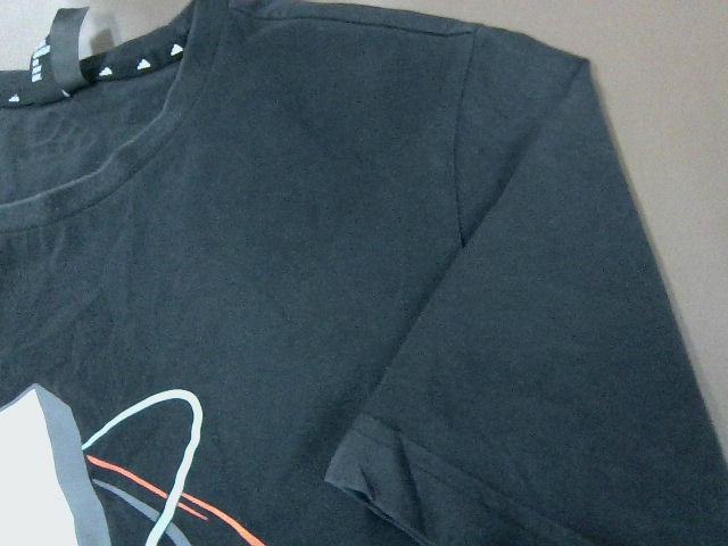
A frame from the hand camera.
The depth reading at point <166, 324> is 224 millimeters.
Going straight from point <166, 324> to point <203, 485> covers 67 millimeters.
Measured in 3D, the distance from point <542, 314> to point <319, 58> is 159 millimeters.
